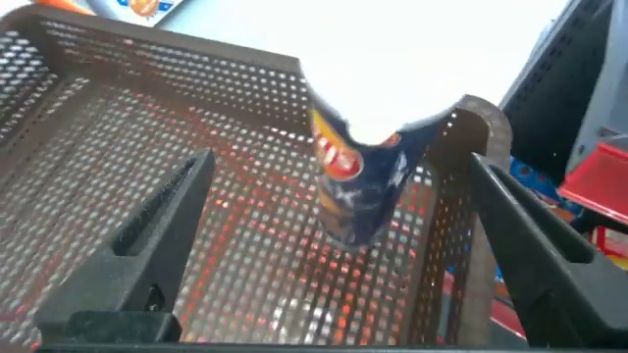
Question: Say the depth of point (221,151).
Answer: 34.8 centimetres.

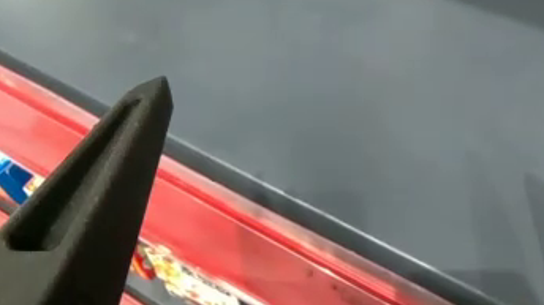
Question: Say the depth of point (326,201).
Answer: 19.7 centimetres.

